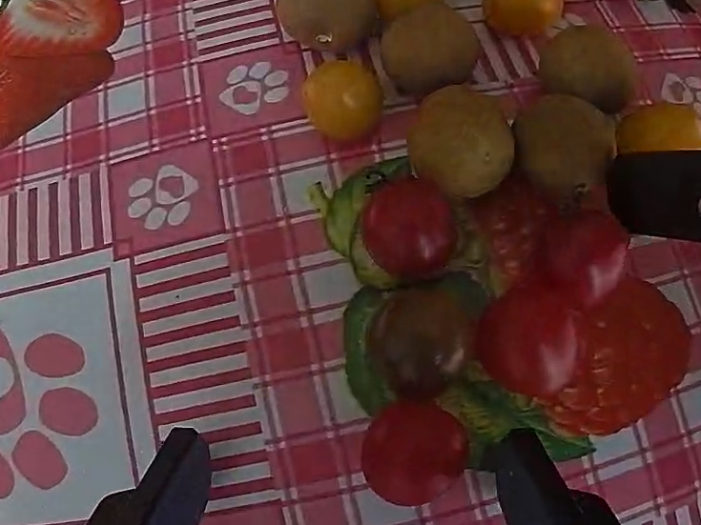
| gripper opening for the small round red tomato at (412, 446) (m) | 0.021 |
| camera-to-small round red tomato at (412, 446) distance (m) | 0.109 |
